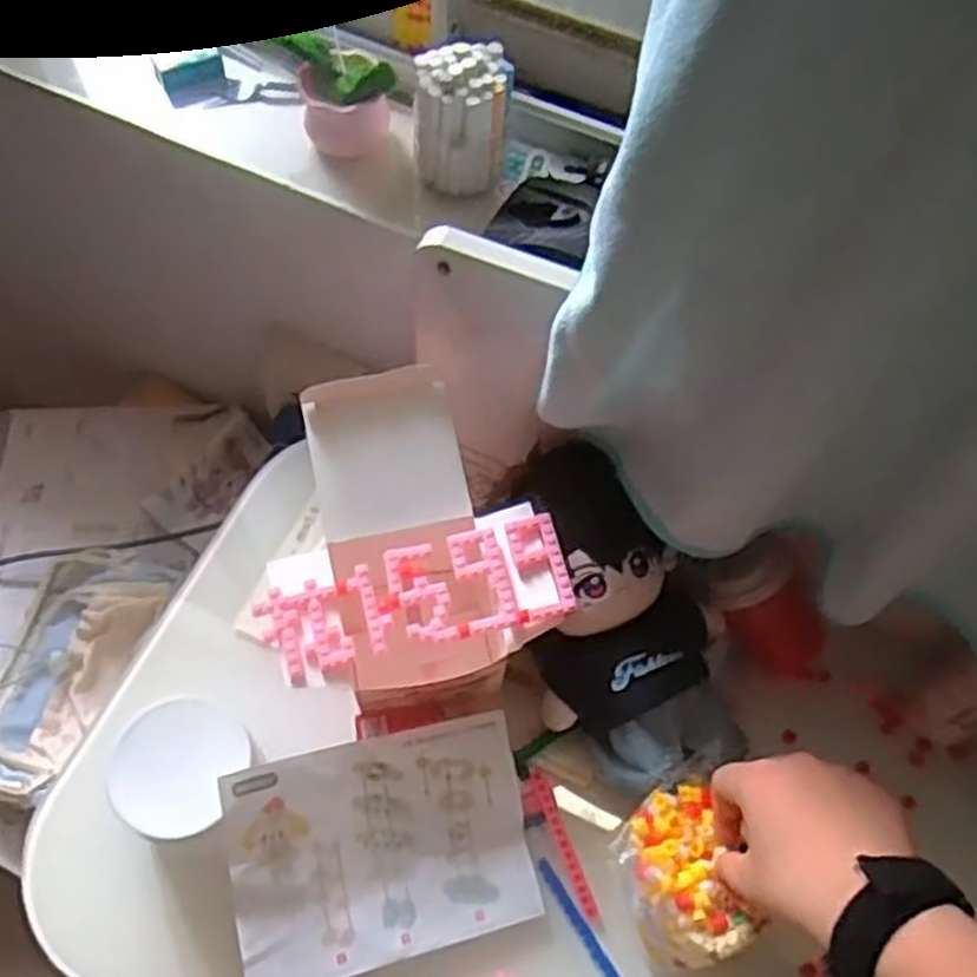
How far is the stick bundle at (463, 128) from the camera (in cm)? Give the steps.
Edges: (463, 41), (463, 197)
Physical span: about 9.8 cm
Span in the image = 197 - 41 = 156 px
Focal length: about 890 px
Distance = focal length * physical span / span in the image = 890 * 9.8 / 156 = 55.9 cm
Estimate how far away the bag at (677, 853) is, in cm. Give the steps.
Edges: (659, 780), (712, 967)
Physical span: about 10.9 cm
Span in the image = sqrt((712 - 659)^2 + (967 - 780)^2) = 194 px
Distance = focal length * physical span / span in the image = 890 * 10.9 / 194 = 50.0 cm
